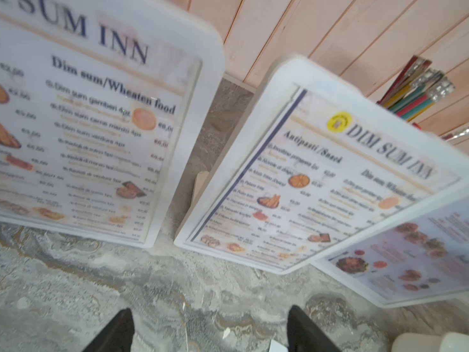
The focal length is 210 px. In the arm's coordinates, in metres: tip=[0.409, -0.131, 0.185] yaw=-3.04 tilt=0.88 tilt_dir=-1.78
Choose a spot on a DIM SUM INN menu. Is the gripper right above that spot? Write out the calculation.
DIM SUM INN menu: pixel (328, 175)
Spot straight below the gripper: (158, 294)
Gap right in the image ~ 0.094 m
Gap up in the image ~ 0.080 m
Image right, in the arm's axes = (cos(yaw), sin(yaw)) = (cos(-3.04), sin(-3.04)) = (-0.995, -0.101)
Image up, in the arm's axes = (-sin(yaw), cos(yaw)) = (0.101, -0.995)
Move = gap right * image right + gap up * image up = 0.094 * (-0.995, -0.101) + 0.080 * (0.101, -0.995) = (-0.085, -0.089) m
Target = tip + move = (0.409, -0.131) + (-0.085, -0.089) = (0.324, -0.220) m
Distance to move = sqrt((-0.085)**2 + (-0.089)**2) = 0.123 m
Lined up (within 0.02 m)? 0.123 >= 0.02, so no
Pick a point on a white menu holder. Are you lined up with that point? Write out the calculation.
White menu holder: pixel (63, 94)
Spot straight below the gripper: (158, 294)
Gap right in the image ~ -0.077 m
Gap up in the image ~ 0.098 m
Image right, in the arm's axes = (cos(yaw), sin(yaw)) = (cos(-3.04), sin(-3.04)) = (-0.995, -0.101)
Image up, in the arm's axes = (-sin(yaw), cos(yaw)) = (0.101, -0.995)
Move = gap right * image right + gap up * image up = -0.077 * (-0.995, -0.101) + 0.098 * (0.101, -0.995) = (0.087, -0.090) m
Target = tip + move = (0.409, -0.131) + (0.087, -0.090) = (0.496, -0.221) m
Distance to move = sqrt(0.087**2 + (-0.090)**2) = 0.125 m
Lined up (within 0.02 m)? 0.125 >= 0.02, so no
